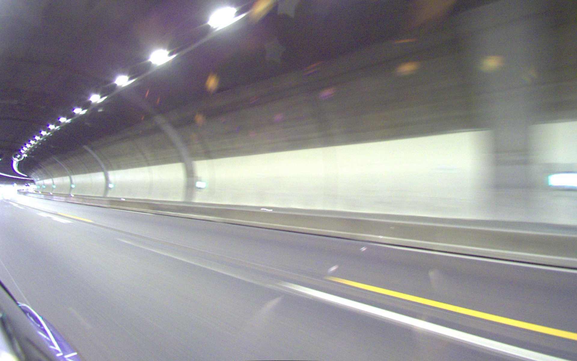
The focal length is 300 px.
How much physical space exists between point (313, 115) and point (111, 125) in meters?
20.4

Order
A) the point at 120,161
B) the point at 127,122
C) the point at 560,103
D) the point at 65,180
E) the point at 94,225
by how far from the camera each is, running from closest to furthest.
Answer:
1. the point at 560,103
2. the point at 94,225
3. the point at 127,122
4. the point at 120,161
5. the point at 65,180

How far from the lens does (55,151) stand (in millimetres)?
44267

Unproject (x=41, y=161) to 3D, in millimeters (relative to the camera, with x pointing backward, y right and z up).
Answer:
(-58111, -47004, 3388)

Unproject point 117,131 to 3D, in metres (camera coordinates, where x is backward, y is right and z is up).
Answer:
(-26.48, -14.69, 4.13)

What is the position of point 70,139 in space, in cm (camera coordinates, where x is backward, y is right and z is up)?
(-3501, -2498, 452)

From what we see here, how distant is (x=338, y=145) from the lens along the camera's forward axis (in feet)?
45.6

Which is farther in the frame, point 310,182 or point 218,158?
point 218,158

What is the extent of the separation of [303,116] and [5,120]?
34.0 m

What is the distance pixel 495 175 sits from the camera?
32.9 feet

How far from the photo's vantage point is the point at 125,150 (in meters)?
29.2

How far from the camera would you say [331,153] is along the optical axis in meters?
14.2

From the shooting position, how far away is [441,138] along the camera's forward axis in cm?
1101

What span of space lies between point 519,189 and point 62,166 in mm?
60816

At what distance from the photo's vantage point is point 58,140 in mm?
38024

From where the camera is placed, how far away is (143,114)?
21823mm

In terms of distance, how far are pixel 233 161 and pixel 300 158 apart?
218 inches

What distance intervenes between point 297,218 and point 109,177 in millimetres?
34232

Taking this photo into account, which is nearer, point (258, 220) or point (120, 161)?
point (258, 220)

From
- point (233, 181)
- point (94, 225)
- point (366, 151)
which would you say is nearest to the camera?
point (94, 225)

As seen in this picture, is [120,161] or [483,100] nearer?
[483,100]

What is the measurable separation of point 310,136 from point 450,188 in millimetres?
6536

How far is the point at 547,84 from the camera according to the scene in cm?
870
